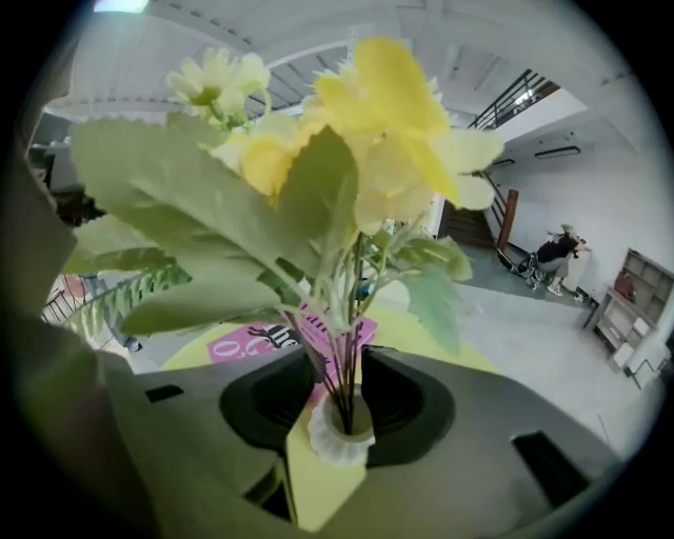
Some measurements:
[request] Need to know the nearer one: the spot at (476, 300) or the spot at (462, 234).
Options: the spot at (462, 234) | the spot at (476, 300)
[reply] the spot at (476, 300)
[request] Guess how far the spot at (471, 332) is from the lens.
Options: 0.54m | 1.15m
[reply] 1.15m
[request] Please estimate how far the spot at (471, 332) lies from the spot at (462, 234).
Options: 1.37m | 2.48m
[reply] 2.48m
